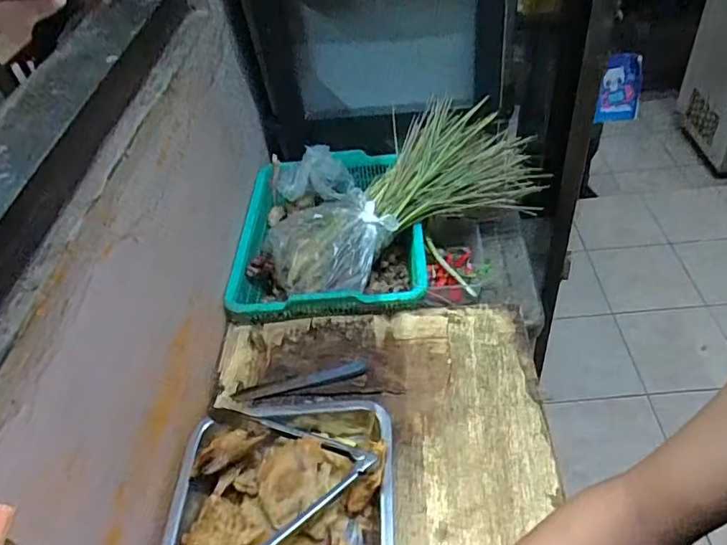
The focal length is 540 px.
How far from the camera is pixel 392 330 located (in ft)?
2.594

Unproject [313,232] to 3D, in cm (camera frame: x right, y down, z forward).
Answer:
(-7.6, -6.2, 85.5)

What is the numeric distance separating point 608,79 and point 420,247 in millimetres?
1151

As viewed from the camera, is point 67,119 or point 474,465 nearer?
point 67,119

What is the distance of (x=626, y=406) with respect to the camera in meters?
1.429

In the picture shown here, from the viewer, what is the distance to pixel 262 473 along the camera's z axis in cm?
60.1

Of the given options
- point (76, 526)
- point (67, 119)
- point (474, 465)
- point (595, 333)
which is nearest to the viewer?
point (76, 526)

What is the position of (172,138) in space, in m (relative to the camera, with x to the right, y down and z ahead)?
(-0.236, -0.166, 0.693)

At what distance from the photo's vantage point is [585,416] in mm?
1444

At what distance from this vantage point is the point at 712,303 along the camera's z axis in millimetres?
1596

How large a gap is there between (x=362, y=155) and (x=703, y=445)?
817 mm

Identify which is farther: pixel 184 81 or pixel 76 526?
pixel 184 81

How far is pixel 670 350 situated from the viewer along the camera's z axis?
150.8 centimetres

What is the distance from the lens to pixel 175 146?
697mm

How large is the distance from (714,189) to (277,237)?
1873 mm

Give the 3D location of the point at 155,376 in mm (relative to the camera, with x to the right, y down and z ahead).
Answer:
(-229, 115, 619)

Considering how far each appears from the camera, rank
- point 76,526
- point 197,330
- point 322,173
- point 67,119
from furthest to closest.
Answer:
point 322,173, point 197,330, point 67,119, point 76,526

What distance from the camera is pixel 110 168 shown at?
1.893 ft

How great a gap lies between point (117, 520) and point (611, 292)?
1.511 meters

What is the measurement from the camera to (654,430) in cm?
140.8

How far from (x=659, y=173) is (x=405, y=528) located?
2.110 m

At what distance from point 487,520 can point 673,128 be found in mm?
2357

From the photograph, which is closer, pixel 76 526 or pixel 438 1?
pixel 76 526
